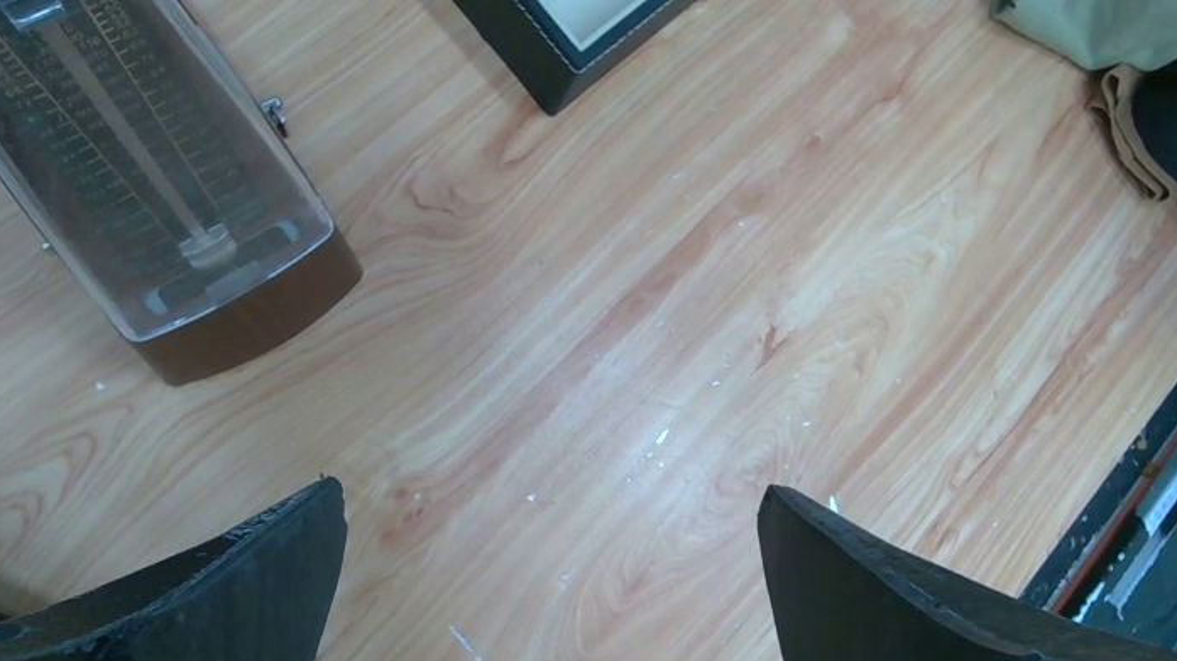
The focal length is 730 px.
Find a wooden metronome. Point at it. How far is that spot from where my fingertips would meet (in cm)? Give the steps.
Where the fingertips would meet: pixel (550, 498), depth: about 14.9 cm
Wooden metronome: pixel (88, 85), depth: about 14.7 cm
Ahead = object depth - fingertip depth = 14.7 - 14.9 = -0.2 cm
Right of the fingertips: about -9.4 cm
Down from the fingertips: about -8.4 cm
Total distance = sqrt(ahead^2 + right^2 + down^2) = sqrt((-0.2)^2 + (-9.4)^2 + (-8.4)^2) = 12.6 cm
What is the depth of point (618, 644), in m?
0.342
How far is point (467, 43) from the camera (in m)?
0.337
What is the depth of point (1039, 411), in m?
0.411
